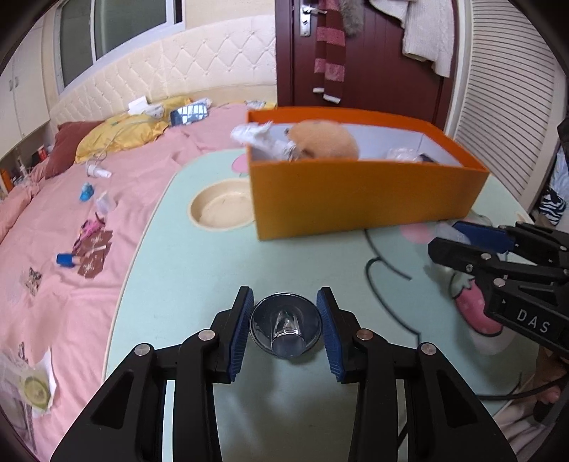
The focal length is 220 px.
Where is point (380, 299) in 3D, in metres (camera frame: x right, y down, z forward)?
(0.066, 0.042, 0.134)

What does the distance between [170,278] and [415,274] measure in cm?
18.7

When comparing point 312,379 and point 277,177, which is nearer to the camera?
point 312,379

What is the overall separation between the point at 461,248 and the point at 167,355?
0.164 m

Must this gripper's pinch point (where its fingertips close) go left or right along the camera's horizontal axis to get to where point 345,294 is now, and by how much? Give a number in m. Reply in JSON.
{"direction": "right", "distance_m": 0.042}

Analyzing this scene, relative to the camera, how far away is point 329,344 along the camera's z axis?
85 millimetres

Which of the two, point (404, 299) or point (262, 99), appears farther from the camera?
point (262, 99)

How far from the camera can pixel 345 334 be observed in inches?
3.08

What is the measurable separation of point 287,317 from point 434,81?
1.095m

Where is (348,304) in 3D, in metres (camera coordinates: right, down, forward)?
(0.042, 0.043, 0.133)

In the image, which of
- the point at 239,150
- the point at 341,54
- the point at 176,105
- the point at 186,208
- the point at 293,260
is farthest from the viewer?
the point at 176,105

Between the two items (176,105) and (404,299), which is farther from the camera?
(176,105)

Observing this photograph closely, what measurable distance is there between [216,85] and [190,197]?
868 millimetres

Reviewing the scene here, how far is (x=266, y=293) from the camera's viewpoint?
0.460 ft

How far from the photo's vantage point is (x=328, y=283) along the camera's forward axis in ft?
0.475

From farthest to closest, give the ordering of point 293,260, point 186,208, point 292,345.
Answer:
point 186,208 > point 293,260 > point 292,345

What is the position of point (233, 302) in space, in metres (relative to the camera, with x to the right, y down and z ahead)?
(-0.032, 0.041, 0.135)

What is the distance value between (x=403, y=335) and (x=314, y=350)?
59 mm

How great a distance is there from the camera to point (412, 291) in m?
0.137

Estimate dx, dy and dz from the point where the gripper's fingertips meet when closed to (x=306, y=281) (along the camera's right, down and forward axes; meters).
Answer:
(0.016, -0.005, 0.015)

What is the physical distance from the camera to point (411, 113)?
741 millimetres

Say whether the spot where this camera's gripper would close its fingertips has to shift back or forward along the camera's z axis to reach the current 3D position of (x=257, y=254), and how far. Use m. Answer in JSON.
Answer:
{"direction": "forward", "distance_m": 0.031}

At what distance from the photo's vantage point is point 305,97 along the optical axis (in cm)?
78.7

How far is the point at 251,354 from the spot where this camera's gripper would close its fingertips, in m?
0.041

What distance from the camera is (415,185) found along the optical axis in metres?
0.145

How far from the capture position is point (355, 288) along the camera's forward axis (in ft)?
0.464

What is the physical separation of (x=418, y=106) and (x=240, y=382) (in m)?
1.100
